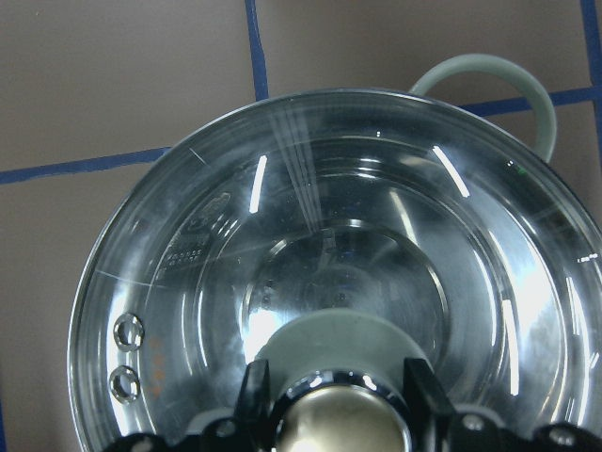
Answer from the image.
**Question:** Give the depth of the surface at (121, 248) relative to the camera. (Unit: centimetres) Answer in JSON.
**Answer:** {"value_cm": 20.2}

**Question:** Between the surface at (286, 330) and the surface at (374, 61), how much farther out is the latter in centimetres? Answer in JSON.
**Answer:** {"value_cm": 15.6}

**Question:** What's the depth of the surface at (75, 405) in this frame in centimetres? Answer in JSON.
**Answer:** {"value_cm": 19.2}

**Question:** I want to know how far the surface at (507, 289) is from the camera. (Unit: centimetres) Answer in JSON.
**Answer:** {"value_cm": 22.2}

